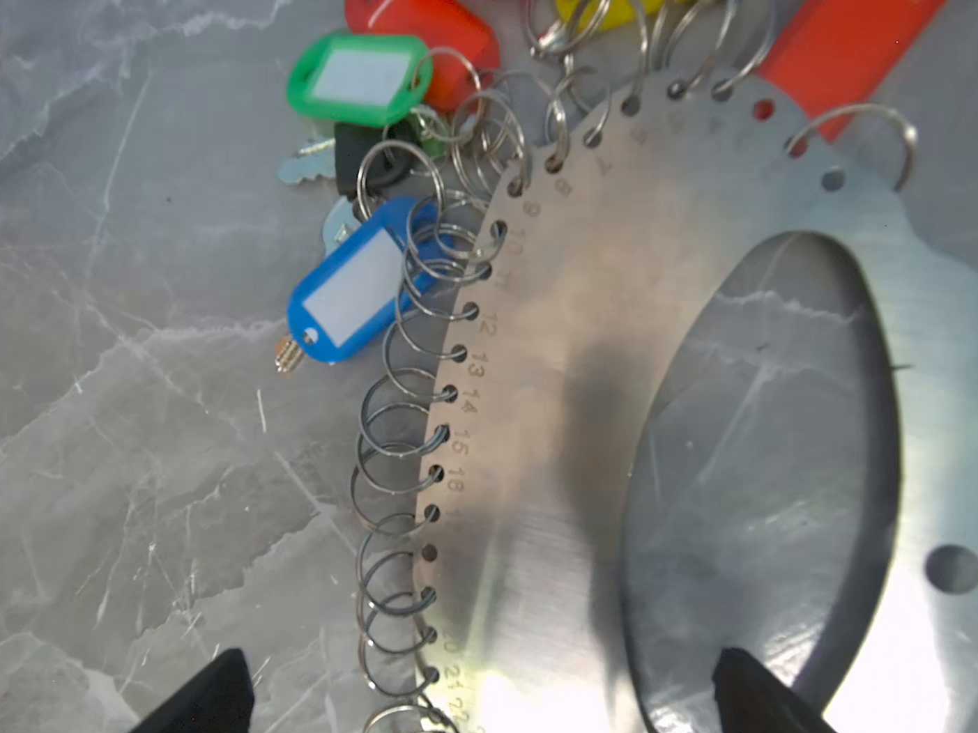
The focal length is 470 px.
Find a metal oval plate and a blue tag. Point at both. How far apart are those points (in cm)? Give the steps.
Metal oval plate: at (630, 233), depth ≈ 11.0 cm
Blue tag: at (341, 306), depth ≈ 12.1 cm
Gap across the image ≈ 7.2 cm
Depth gap = 12.1 − 11.0 = 1.1 cm
Straight-line distance = √(gap across the image² + depth gap²) = √(7.2² + 1.1²) = 7.3 cm
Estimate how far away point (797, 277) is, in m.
0.102
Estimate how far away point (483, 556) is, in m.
0.120
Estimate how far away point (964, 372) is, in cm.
9.3
